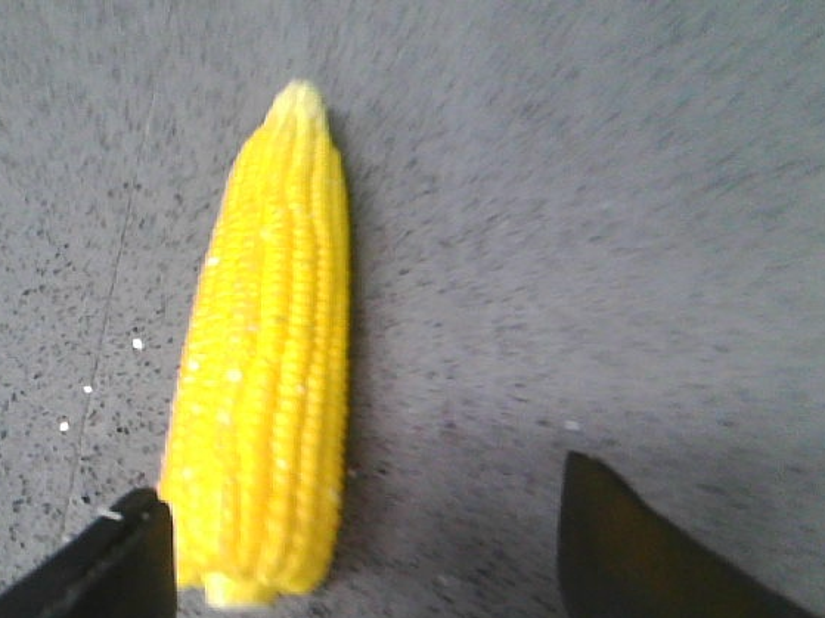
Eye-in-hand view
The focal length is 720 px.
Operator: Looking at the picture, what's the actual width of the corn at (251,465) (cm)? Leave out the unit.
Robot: 4.8
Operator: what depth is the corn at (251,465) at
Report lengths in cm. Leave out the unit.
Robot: 19.1
